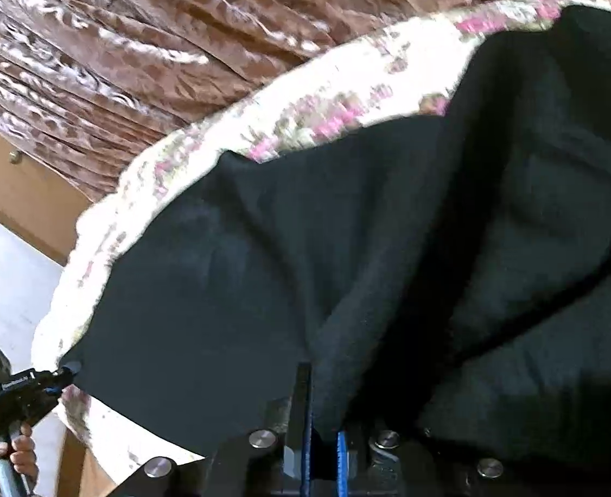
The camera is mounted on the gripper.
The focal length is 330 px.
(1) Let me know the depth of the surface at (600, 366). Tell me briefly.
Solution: The depth is 70 mm.
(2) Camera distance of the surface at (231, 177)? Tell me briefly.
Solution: Roughly 250 mm from the viewpoint.
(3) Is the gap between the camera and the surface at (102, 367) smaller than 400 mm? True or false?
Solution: true
